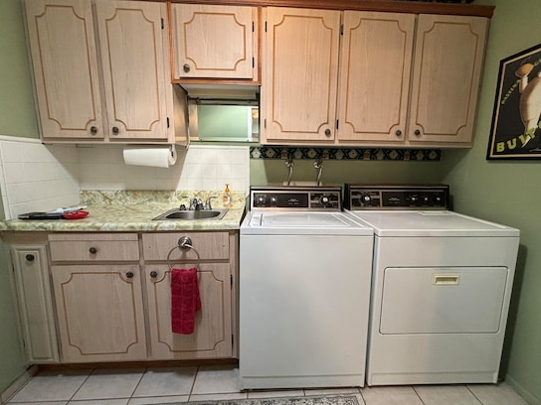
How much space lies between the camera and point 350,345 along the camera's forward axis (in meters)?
1.42

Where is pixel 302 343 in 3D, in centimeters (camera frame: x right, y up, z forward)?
(18, -79, 141)

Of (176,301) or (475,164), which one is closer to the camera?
(176,301)

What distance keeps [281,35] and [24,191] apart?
182 centimetres

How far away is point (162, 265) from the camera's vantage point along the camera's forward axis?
149 centimetres

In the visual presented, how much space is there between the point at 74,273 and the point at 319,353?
146 centimetres

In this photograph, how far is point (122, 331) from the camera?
1536 millimetres

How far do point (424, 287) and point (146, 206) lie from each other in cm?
194

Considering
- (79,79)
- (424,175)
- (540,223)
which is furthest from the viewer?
(424,175)

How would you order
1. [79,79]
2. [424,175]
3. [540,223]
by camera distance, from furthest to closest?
1. [424,175]
2. [79,79]
3. [540,223]

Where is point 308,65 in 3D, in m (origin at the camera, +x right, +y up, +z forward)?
(0.25, 0.87, 1.62)

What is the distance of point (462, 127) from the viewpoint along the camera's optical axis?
1723 millimetres

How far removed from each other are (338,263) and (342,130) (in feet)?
2.93

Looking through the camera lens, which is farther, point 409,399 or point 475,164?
point 475,164

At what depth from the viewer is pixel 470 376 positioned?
58.1 inches

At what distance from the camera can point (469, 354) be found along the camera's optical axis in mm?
1447

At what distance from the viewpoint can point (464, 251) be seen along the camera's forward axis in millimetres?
1352

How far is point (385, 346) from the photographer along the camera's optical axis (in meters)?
1.42

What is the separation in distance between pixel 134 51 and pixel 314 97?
45.0 inches

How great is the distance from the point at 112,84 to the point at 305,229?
1483 millimetres

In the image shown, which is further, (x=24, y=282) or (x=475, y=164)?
(x=475, y=164)

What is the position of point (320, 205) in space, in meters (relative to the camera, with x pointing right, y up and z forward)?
(0.38, -0.03, 1.90)

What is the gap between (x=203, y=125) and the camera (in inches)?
79.1
